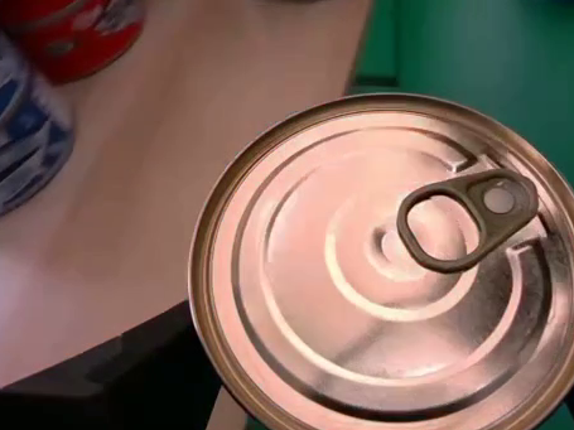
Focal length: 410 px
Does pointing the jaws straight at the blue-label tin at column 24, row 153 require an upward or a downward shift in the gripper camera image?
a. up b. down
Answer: a
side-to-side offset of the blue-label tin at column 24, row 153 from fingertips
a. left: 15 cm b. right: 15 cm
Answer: a
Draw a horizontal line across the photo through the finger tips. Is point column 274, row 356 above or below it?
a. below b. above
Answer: a
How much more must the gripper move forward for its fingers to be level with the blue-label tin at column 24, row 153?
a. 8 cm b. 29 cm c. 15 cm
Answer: a
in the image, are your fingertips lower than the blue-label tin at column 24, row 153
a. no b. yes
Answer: b
